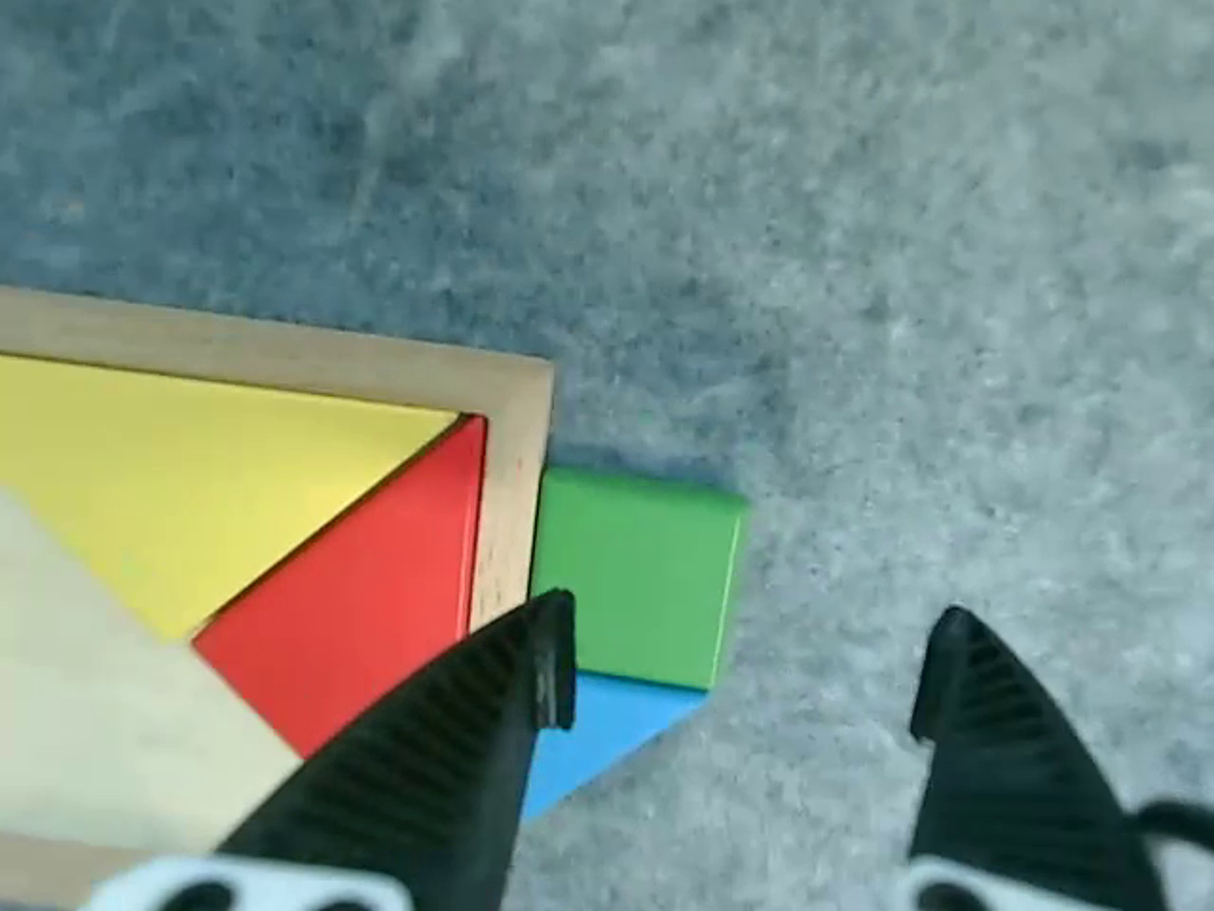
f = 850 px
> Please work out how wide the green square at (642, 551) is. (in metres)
0.034 metres
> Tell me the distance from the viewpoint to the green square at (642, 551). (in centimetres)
14.6 centimetres
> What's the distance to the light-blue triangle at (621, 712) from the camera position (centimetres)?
15.5 centimetres
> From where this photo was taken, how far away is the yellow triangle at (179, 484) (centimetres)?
14.6 centimetres
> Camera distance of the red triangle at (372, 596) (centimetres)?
15.1 centimetres
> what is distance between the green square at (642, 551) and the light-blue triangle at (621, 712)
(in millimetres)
32 millimetres
